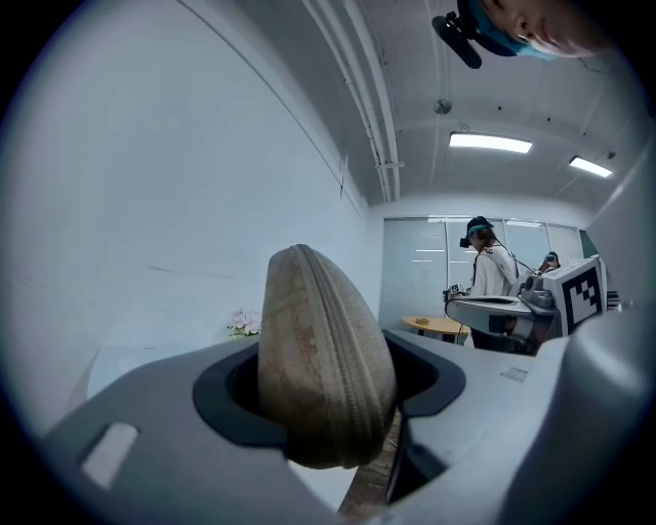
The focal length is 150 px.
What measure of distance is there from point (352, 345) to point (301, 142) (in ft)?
3.95

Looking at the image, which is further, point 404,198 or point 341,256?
point 404,198

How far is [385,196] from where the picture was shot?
2.44 m

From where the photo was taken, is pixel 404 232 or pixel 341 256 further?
pixel 404 232

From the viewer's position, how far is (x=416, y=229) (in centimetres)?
231.8

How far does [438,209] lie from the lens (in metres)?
2.18

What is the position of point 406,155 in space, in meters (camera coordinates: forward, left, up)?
(2.348, -1.416, 1.932)

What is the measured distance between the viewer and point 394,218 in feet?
8.19

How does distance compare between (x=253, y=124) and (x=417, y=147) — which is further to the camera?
(x=417, y=147)

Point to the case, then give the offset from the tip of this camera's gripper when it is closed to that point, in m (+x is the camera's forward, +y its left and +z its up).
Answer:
(323,359), offset (-0.052, 0.010, 0.012)

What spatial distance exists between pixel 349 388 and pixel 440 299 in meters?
2.63

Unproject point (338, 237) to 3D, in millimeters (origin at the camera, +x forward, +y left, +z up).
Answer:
(1497, -94, 226)

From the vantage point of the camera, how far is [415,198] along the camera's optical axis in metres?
2.37

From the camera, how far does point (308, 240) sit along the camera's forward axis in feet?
3.42

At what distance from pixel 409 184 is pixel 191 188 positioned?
3.02 m

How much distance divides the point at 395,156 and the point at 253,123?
5.389 ft

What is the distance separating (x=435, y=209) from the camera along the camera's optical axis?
2.21m

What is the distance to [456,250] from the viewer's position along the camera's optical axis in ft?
6.61
